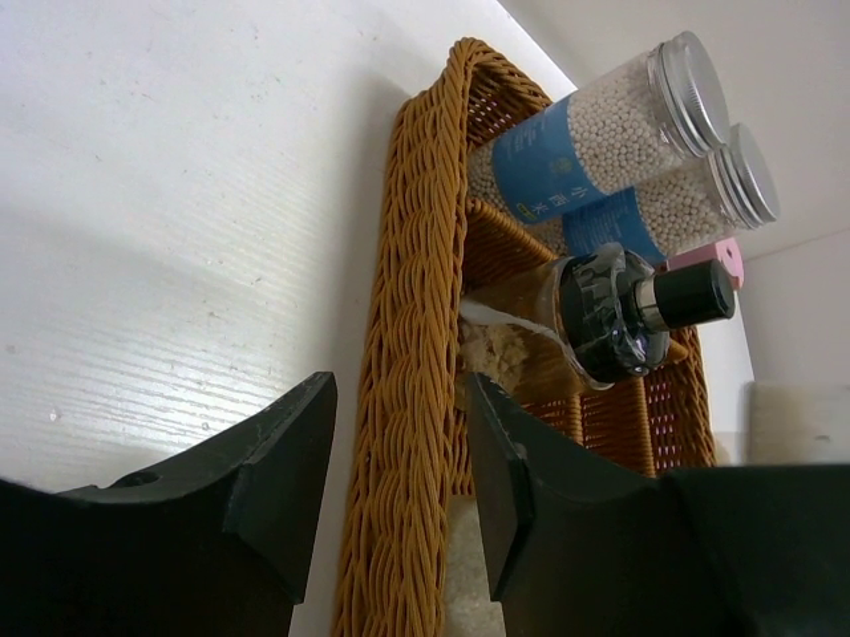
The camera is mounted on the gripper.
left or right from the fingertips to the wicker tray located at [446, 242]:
Right
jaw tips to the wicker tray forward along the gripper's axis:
0.093 m
